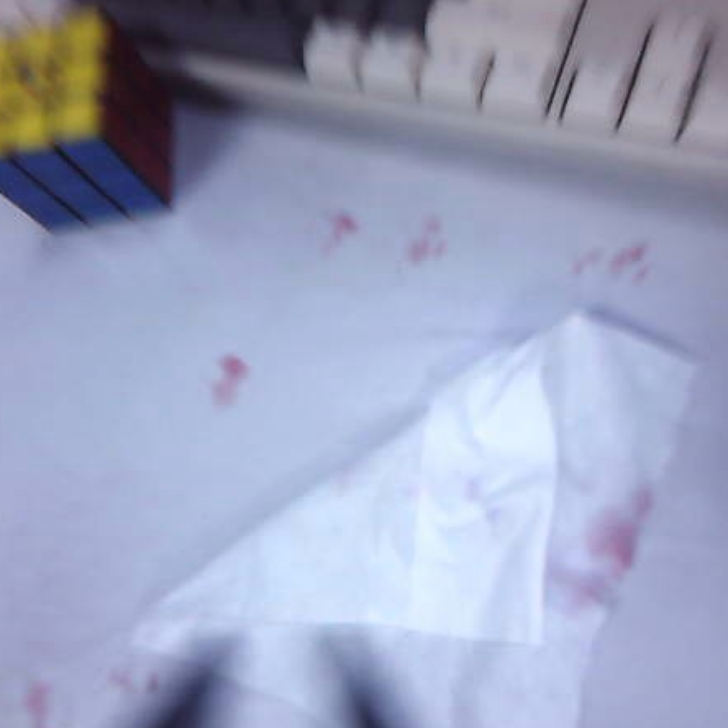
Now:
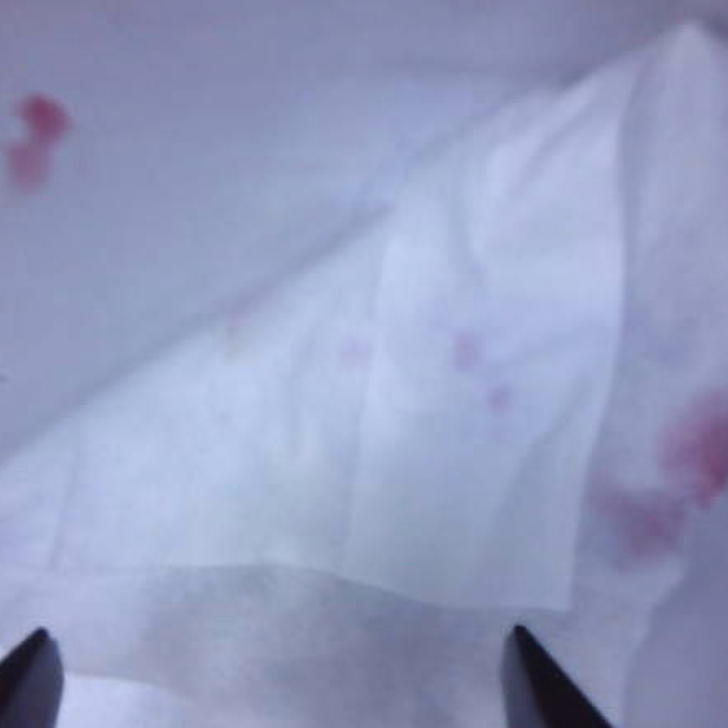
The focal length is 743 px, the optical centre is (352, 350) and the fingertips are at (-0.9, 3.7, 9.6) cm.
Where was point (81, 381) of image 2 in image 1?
[251, 514]
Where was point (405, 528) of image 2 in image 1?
[443, 597]
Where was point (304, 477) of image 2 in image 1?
[383, 566]
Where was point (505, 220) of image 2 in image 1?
[489, 416]
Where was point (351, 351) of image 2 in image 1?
[408, 491]
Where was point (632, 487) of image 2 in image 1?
[574, 567]
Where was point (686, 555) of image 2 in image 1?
[611, 608]
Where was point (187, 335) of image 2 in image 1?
[313, 484]
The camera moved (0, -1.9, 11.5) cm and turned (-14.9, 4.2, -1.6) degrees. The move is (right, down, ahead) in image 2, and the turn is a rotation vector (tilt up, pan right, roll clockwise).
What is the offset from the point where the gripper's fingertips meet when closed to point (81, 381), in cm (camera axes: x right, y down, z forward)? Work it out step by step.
Match in image 1: (251, 514)
Lens distortion: small
Corrected for the turn = (251, 514) rotated by (14.9, -4.2, 1.6) degrees = (196, 315)
Disparity in x = 196 - 81 = 115 px
Pixels from centre = 196 - 352 = -156 px
Depth = (focal length * move right - pixels from centre * move ahead) / disparity = (743 * 0 - (-156) * 11.5) / 115 = (0 - (-1794)) / 115 = 1794 / 115 = 15.6 cm
Right of the camera = (x - centre x) * depth / focal length = (81 - 352) * 15.6 / 743 = -5.7 cm
Down from the camera = (y - centre y) * depth / focal length = (381 - 350) * 15.6 / 743 = 0.7 cm
Offset = (right, down, depth) - fingertips = (-5.7, 0.7, 15.6) - (-0.9, 3.7, 9.6) = (-4.8, -3.0, 6.0) cm
Between the fingers? no
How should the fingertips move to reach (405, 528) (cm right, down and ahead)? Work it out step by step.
Match in image 1: (443, 597)
Lens distortion: small
Corrected for the turn = (443, 597) rotated by (14.9, -4.2, 1.6) degrees = (381, 396)
Disparity in y = 396 - 528 = -132 px
Pixels from centre = 396 - 350 = 46 px
Depth = (focal length * move down - pixels from centre * move ahead) / disparity = (743 * (-1.9) - 46 * 11.5) / (-132) = (-1411.7 - 529) / (-132) = -1940.7 / (-132) = 14.7 cm
Right of the camera = (x - centre x) * depth / focal length = (405 - 352) * 14.7 / 743 = 1.0 cm
Down from the camera = (y - centre y) * depth / focal length = (528 - 350) * 14.7 / 743 = 3.5 cm
Offset = (right, down, depth) - fingertips = (1.0, 3.5, 14.7) - (-0.9, 3.7, 9.6) = (1.9, -0.2, 5.1) cm
Between the fingers? no
